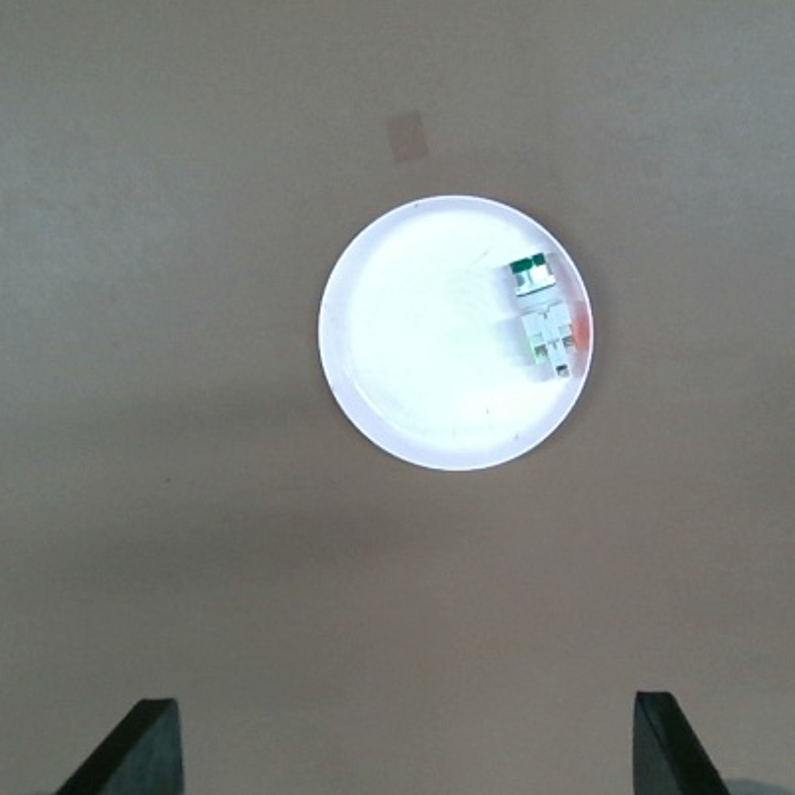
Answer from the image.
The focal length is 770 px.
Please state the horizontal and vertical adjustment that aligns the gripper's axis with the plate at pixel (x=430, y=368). left 1.2 cm / up 6.6 cm
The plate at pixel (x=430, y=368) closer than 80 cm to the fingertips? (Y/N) Y
